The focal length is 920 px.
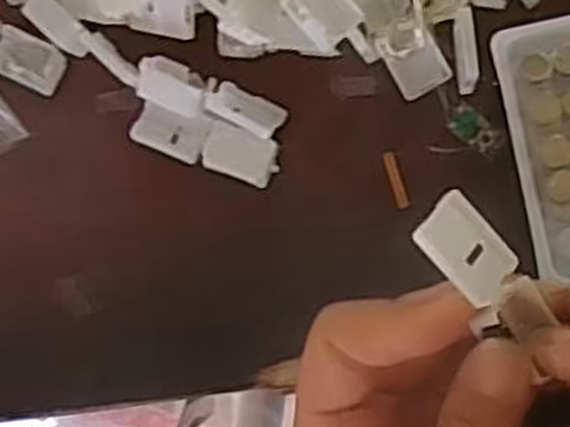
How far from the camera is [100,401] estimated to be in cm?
35.2

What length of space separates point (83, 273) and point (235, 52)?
0.103m

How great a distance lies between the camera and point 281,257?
1.141 ft

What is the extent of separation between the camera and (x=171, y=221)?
360 mm

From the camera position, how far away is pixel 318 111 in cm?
35.4

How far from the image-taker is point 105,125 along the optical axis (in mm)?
371

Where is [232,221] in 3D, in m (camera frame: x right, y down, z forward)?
(-0.019, 0.003, 0.355)

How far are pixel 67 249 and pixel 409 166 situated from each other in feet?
0.447

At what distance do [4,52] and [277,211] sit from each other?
0.420ft

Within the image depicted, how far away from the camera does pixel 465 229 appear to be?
0.785 feet

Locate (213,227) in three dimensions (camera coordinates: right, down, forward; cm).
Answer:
(-2.7, 0.6, 35.7)

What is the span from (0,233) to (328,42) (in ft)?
0.489

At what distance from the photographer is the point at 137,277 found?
0.358 metres

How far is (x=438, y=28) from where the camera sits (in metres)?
0.344

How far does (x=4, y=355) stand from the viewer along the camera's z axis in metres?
0.367

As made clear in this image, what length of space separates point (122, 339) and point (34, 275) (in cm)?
4.5

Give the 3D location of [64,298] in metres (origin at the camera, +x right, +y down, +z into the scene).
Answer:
(-0.084, 0.034, 0.363)
